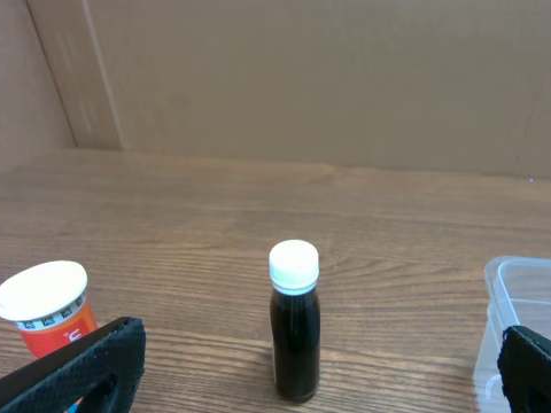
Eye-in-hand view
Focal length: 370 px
1. Which side of the fingers is the orange-label bottle at column 51, row 325 on, and how far over? In cm, please.
left: 12.6
2. Along the gripper's forward direction, how far do the fingertips have left to the orange-label bottle at column 51, row 325? In cm, please. Number only.
6.0
